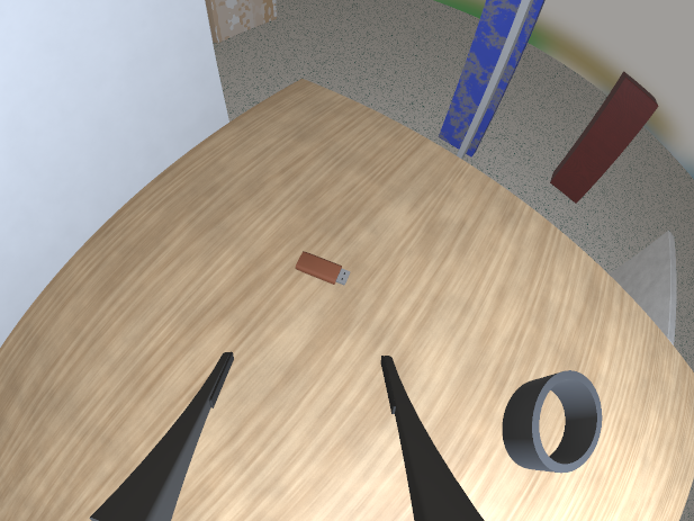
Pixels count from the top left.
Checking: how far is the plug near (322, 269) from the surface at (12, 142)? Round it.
roughly 54 centimetres
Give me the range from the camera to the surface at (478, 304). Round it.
roughly 30 centimetres
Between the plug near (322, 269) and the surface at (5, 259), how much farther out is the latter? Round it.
roughly 6 centimetres
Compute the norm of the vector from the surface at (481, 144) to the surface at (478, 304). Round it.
roughly 176 centimetres
